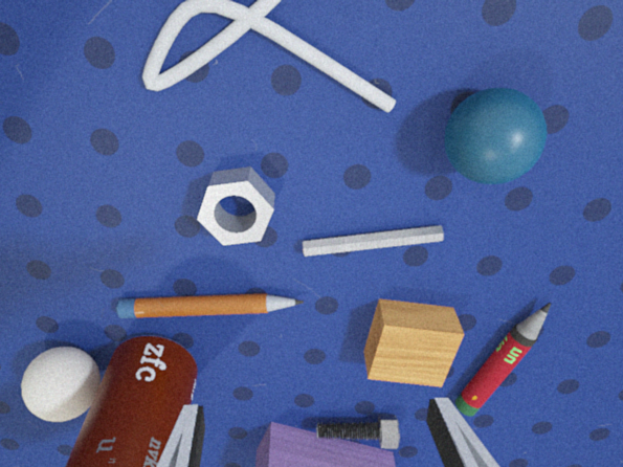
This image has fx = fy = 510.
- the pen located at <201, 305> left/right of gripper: left
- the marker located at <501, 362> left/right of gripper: right
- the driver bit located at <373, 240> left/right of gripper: right
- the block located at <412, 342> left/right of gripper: right
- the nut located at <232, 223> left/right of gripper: left
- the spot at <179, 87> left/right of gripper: left
